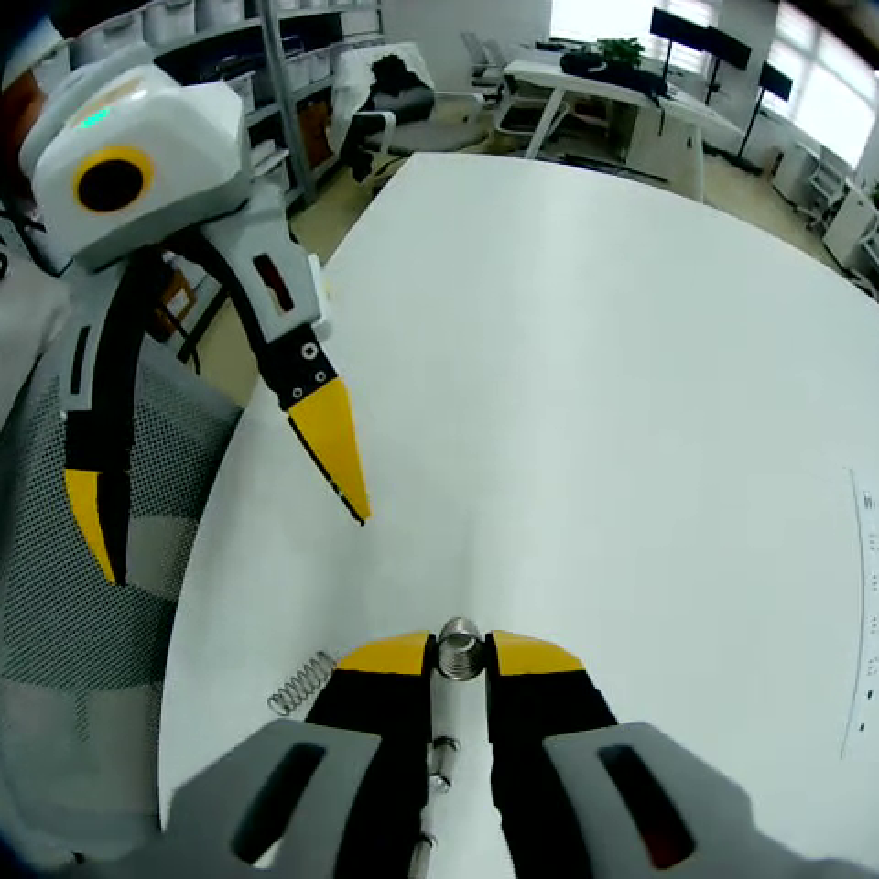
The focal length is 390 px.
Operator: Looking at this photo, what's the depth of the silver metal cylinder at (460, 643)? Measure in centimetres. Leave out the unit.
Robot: 11.1
